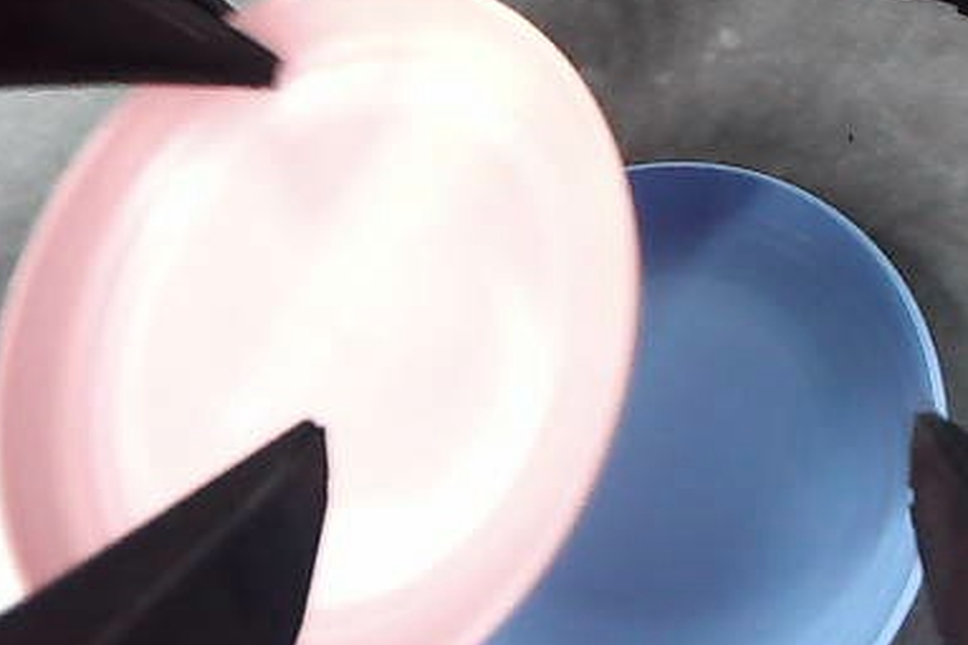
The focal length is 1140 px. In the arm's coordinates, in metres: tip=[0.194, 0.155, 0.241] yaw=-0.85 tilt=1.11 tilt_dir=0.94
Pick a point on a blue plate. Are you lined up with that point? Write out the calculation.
Blue plate: at (731, 583)
Where the gripper would land if it went straight down: below the image
Offset right in the image ≈ -0.054 m
Offset up in the image ≈ 0.064 m
Image right, in the arm's axes = (cos(yaw), sin(yaw)) = (cos(-0.85), sin(-0.85)) = (0.660, -0.751)
Image up, in the arm's axes = (-sin(yaw), cos(yaw)) = (0.751, 0.660)
Move = offset right × image right + offset up × image up = -0.054 × (0.660, -0.751) + 0.064 × (0.751, 0.660) = (0.012, 0.083) m
Goal = tip + move = (0.194, 0.155) + (0.012, 0.083) = (0.206, 0.238) m
Length of the move = √(0.012² + 0.083²) = 0.084 m
Lined up (within 0.02 m)? 0.084 ≥ 0.02, so no
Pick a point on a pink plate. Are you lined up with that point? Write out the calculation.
Pink plate: at (382, 246)
Where the gripper would land if it went straight down: below the image
Offset right in the image ≈ -0.119 m
Offset up in the image ≈ 0.135 m
Image right, in the arm's axes = (cos(yaw), sin(yaw)) = (cos(-0.85), sin(-0.85)) = (0.660, -0.751)
Image up, in the arm's axes = (-sin(yaw), cos(yaw)) = (0.751, 0.660)
Move = offset right × image right + offset up × image up = -0.119 × (0.660, -0.751) + 0.135 × (0.751, 0.660) = (0.023, 0.178) m
Goal = tip + move = (0.194, 0.155) + (0.023, 0.178) = (0.217, 0.333) m
Length of the move = √(0.023² + 0.178²) = 0.179 m
Lined up (within 0.02 m)? 0.179 ≥ 0.02, so no
